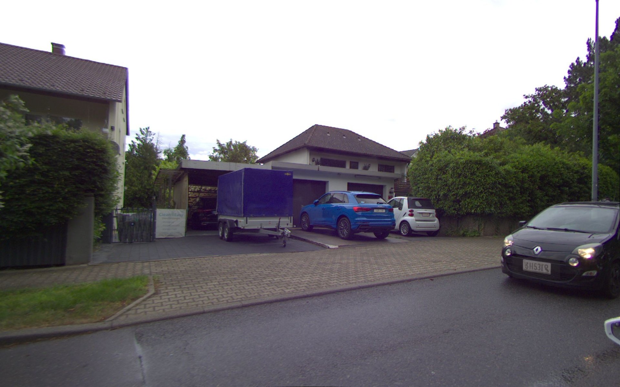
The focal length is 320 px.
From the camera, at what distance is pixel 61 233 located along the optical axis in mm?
6187

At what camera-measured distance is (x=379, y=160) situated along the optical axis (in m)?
29.9

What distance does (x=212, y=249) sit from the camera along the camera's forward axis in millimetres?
7924

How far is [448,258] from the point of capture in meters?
7.36

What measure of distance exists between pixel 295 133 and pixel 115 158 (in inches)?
1045

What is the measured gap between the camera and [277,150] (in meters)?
29.9

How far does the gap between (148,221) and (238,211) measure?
3356 mm

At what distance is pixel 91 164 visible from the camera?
20.7ft

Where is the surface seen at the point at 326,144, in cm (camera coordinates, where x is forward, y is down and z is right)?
(2567, -395, 114)

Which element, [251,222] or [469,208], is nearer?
[251,222]

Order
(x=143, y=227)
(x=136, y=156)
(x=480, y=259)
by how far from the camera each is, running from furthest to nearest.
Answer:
(x=136, y=156) > (x=143, y=227) > (x=480, y=259)

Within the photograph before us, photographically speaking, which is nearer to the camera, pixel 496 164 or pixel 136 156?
pixel 496 164

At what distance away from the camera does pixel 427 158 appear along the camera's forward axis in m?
14.1

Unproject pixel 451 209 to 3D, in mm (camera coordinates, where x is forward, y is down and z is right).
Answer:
(13146, 524, 5766)

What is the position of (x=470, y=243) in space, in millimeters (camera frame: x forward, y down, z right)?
(9674, 1382, 4812)

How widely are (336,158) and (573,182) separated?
1921 centimetres

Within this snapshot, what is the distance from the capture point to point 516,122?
80.8 ft

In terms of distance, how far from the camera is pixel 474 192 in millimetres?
12287

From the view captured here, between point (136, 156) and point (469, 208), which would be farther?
point (136, 156)

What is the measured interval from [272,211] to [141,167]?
35.9 meters

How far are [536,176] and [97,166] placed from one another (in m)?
15.7

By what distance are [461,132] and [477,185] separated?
319 cm

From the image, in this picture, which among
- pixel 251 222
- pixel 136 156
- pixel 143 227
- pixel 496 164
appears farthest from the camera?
pixel 136 156
